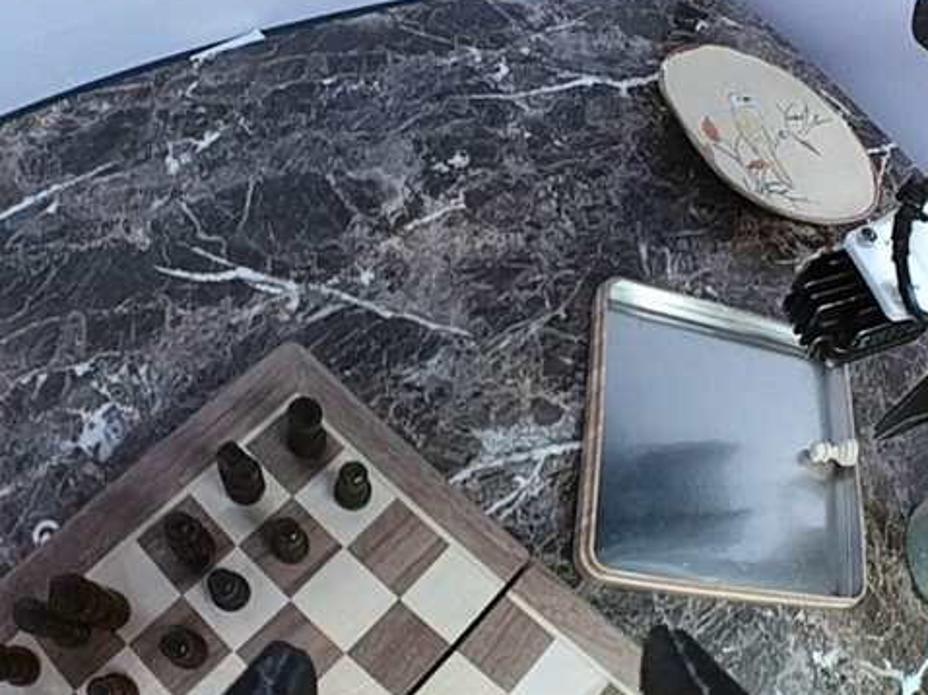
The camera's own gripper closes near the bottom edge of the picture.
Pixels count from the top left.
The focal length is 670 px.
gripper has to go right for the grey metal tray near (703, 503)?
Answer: Yes
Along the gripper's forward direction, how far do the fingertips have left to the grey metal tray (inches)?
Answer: 7.5
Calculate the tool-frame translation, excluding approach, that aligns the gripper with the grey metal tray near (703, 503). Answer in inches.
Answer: right by 4.7, then down by 5.1
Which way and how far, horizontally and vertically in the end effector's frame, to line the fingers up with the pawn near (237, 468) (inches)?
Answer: left by 3.3, then down by 2.1
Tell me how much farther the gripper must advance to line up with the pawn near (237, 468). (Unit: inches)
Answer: 4.8
